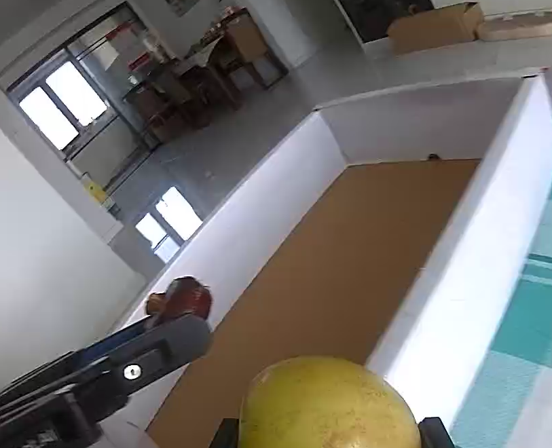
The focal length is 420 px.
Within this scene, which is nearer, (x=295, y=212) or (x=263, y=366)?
(x=263, y=366)

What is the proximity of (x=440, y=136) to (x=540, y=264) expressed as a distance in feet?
0.69

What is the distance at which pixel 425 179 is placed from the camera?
45.6cm

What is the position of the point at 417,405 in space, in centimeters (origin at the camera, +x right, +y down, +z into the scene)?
(7.7, 9.7, 20.2)

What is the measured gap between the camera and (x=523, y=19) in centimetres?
209.1

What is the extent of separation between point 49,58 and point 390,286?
5.39 m

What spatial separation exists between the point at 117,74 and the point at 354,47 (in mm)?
2975

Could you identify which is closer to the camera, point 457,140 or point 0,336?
point 457,140

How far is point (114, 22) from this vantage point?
471.8cm

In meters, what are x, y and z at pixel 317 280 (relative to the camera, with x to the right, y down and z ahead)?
(0.042, 0.058, 0.422)

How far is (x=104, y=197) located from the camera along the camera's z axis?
3.68 metres

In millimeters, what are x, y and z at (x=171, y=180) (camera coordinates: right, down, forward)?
(-883, -388, 3479)

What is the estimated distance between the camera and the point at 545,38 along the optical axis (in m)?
1.87

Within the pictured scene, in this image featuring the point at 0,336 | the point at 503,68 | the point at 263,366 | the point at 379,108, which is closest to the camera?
the point at 263,366

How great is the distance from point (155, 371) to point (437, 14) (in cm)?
285.5

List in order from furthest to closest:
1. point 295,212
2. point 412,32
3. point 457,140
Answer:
point 412,32 > point 295,212 > point 457,140

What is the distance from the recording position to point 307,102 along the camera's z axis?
301.3 cm

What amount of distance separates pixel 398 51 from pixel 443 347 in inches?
117.47

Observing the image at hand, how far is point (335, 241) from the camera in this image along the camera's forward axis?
18.05 inches

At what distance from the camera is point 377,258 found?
0.40 m

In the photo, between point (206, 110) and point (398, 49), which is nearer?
point (398, 49)

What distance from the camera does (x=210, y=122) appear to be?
4.40 meters

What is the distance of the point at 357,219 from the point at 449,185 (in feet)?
0.36
